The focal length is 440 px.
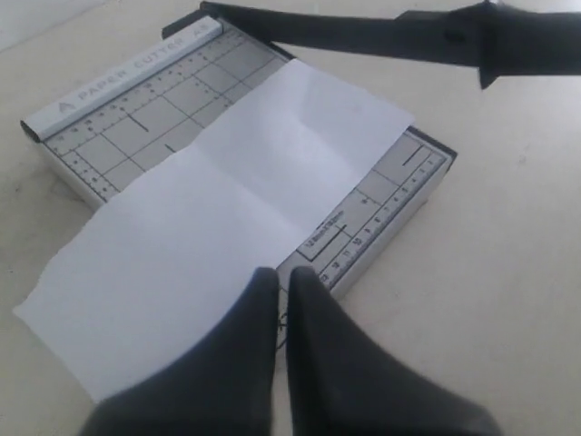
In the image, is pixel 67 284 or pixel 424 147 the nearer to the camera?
pixel 67 284

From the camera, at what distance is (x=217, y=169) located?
0.917 feet

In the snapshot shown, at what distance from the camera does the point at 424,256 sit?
0.29 metres

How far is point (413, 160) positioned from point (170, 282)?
171 millimetres

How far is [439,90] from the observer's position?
382 millimetres

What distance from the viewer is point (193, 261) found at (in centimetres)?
24.2

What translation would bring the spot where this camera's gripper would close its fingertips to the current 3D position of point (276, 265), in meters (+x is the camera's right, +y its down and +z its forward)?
(-0.004, 0.009, 0.121)

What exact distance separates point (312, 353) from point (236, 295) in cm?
16.2

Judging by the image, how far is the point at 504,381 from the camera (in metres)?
0.25

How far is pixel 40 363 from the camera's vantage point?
24.6cm

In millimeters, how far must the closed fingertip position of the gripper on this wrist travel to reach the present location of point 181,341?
117

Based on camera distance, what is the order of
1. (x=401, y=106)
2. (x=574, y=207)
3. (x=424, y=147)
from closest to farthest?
(x=424, y=147)
(x=574, y=207)
(x=401, y=106)

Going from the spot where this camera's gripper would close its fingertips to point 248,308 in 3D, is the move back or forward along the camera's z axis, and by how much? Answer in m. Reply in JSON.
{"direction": "back", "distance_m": 0.030}

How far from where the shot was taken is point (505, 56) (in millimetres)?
230

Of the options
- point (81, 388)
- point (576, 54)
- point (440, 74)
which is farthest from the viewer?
point (440, 74)

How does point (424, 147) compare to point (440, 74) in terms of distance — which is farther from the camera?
point (440, 74)

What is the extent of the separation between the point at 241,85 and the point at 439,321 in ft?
0.69

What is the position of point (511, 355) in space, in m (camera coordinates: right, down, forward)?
(0.132, 0.091, 0.257)

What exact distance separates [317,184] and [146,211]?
105 mm

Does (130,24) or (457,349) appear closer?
(457,349)

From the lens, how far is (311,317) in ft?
0.29

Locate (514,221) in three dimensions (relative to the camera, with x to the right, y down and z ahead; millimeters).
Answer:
(161, 16, 309)

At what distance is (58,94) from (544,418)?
1.330 feet

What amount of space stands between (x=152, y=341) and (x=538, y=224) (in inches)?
10.42

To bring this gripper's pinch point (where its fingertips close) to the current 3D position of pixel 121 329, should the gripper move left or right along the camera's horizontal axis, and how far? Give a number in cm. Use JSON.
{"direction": "left", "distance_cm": 8.3}

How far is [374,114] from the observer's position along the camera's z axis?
0.990 feet

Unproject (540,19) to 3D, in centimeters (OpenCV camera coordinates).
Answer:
(12.3, -8.6, 21.1)
